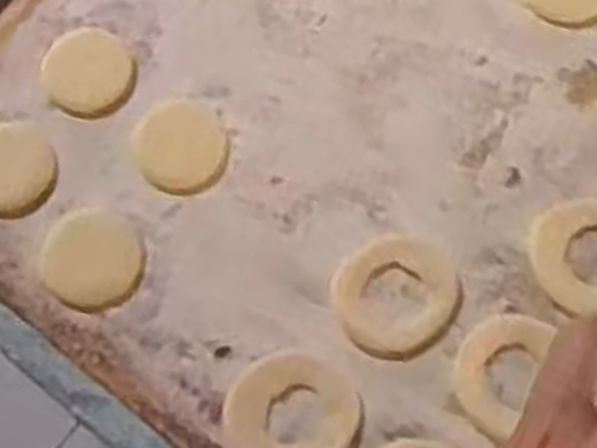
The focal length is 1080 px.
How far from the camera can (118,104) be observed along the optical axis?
661mm

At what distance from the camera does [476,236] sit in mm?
624

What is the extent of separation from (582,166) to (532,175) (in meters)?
0.030

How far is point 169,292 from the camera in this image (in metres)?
0.627

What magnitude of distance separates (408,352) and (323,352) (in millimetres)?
47

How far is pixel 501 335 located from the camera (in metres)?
0.597

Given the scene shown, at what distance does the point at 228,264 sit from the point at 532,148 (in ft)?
0.625

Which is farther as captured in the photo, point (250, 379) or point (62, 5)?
point (62, 5)

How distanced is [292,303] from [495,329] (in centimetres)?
11.5

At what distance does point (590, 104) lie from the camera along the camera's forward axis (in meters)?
0.634

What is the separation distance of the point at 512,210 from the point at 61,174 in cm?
26.4

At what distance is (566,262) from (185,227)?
22.0cm

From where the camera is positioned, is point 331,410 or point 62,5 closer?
point 331,410

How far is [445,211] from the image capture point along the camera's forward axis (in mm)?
626

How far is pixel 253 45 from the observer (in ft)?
2.186

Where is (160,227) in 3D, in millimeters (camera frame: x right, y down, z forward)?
(-78, 1, 636)

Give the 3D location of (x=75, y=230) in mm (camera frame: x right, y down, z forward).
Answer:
(-126, 3, 642)

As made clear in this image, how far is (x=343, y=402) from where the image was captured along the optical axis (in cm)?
59.8

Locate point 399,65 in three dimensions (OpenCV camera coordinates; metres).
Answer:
(0.062, -0.097, 0.656)

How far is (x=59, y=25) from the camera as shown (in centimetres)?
67.9
